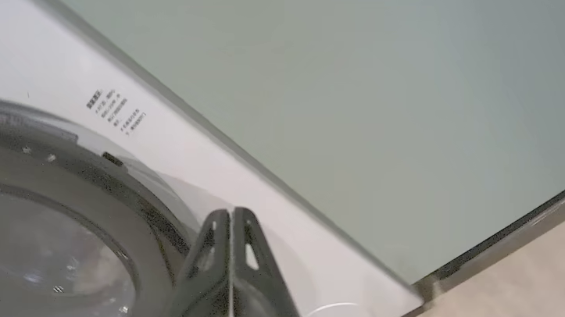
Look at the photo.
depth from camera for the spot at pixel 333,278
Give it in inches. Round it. about 19 in
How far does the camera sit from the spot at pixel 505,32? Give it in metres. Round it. about 0.35 m
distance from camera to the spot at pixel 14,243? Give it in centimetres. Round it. about 40 cm
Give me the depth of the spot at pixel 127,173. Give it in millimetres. about 363 mm
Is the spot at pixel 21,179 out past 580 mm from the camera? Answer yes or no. no
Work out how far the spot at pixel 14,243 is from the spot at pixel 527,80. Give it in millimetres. about 559 mm
